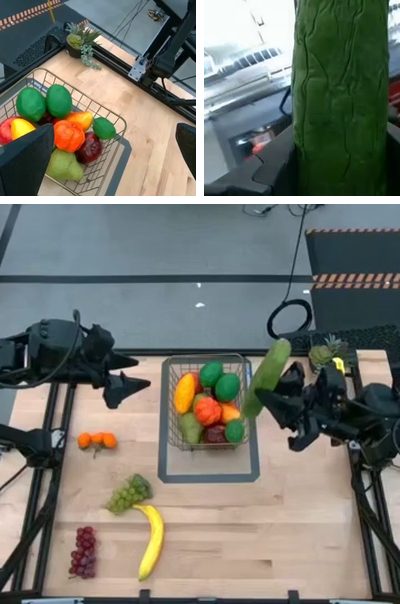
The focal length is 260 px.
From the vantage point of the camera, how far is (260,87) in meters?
4.888

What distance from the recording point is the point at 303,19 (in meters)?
0.083

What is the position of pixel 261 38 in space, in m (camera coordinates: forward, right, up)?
(4.079, -0.632, 0.956)

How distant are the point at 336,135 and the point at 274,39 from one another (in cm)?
427.2

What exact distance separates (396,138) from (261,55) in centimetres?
437.0

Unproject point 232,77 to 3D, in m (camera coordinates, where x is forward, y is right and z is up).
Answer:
(4.548, -1.212, 0.360)

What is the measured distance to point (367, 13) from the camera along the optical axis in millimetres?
79

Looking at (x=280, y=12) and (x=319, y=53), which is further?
(x=280, y=12)

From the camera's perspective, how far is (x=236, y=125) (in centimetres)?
491.1

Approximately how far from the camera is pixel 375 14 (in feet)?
0.259

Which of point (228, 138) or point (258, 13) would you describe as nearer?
point (258, 13)

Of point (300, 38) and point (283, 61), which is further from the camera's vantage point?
point (283, 61)

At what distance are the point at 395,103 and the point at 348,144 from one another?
462.5 centimetres

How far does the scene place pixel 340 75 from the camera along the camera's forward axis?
8.0cm

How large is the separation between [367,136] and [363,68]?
2.2cm

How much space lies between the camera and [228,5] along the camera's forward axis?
10.082ft

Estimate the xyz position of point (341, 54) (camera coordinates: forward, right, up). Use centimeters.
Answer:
(7.9, 1.2, 1.4)

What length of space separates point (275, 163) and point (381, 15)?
0.183ft

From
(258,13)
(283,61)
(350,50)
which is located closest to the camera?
(350,50)

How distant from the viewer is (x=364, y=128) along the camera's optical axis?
0.081 metres

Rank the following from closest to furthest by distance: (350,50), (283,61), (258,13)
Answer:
(350,50) < (258,13) < (283,61)

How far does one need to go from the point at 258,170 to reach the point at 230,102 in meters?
5.062

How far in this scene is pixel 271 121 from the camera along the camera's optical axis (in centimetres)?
492.3
